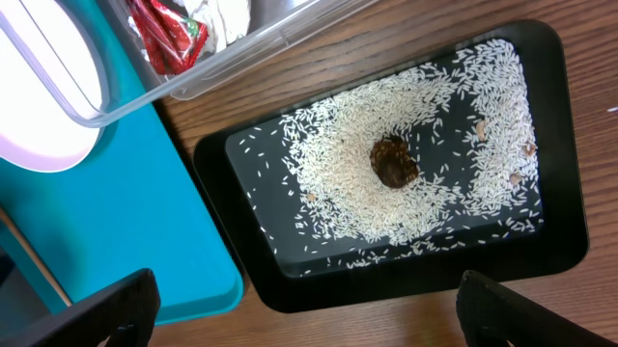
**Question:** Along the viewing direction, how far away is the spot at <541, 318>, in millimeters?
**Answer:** ~64 millimeters

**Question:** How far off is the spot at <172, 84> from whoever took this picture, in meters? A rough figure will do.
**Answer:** ~0.18 meters

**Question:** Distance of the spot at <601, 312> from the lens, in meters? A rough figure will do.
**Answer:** ~0.28 meters

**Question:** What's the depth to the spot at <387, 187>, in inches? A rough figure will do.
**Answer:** ~11 inches

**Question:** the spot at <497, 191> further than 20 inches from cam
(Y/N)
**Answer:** N

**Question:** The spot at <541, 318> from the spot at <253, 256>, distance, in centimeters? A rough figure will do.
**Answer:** ~28 centimeters

